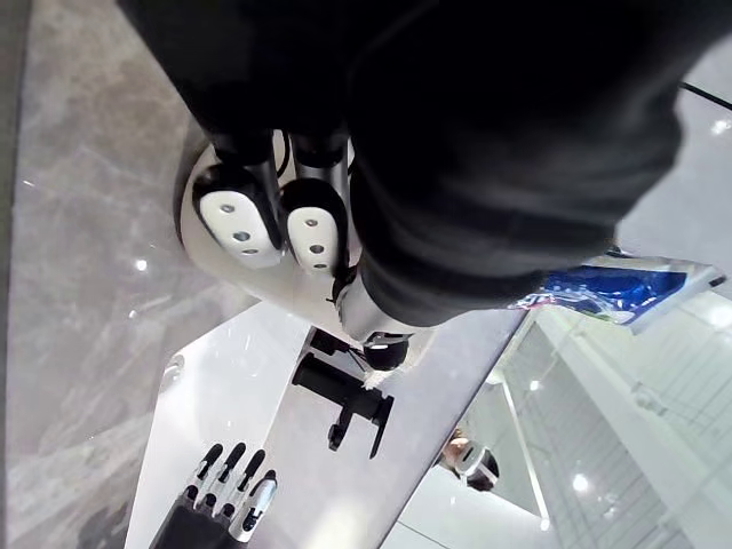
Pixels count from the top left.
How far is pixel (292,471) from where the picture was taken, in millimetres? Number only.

739

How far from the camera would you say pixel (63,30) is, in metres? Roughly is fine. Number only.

0.07

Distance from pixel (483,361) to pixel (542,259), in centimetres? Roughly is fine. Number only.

57

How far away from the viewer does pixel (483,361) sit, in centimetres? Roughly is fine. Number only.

60

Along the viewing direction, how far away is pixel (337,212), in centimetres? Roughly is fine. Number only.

9

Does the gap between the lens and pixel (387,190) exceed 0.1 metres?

no

